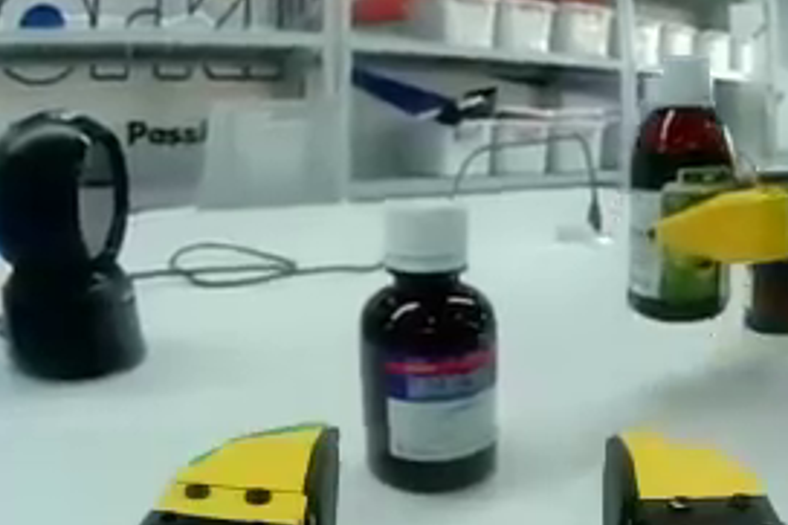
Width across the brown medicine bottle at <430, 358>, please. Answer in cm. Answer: 4.5 centimeters.
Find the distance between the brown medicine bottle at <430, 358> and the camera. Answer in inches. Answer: 7.4 inches.
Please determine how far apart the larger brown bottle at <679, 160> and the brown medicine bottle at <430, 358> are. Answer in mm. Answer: 134 millimeters.
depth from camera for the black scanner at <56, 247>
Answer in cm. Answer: 25.7 centimeters.
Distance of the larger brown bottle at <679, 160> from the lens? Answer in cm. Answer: 24.5 centimeters.
